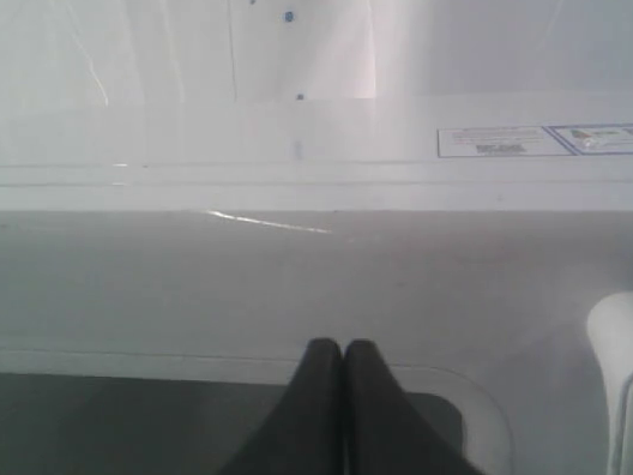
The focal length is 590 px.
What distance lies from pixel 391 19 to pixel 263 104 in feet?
0.499

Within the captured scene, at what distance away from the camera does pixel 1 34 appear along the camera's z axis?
631 millimetres

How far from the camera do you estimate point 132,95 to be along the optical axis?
0.627m

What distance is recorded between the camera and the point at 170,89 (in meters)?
0.618

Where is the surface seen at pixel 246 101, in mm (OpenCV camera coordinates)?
(-72, -140, 608)

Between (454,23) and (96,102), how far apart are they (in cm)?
37.7

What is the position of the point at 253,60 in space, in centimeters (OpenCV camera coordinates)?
(-6.3, -17.8, 59.5)

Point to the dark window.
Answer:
(96, 444)

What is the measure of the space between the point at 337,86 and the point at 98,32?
0.827 ft

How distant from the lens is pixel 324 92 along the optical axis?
59.2cm

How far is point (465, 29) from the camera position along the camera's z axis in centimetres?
54.7

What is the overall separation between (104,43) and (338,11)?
244 millimetres

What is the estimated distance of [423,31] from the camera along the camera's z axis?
55.5 cm

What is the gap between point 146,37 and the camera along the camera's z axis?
0.606m

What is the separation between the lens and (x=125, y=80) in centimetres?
62.4
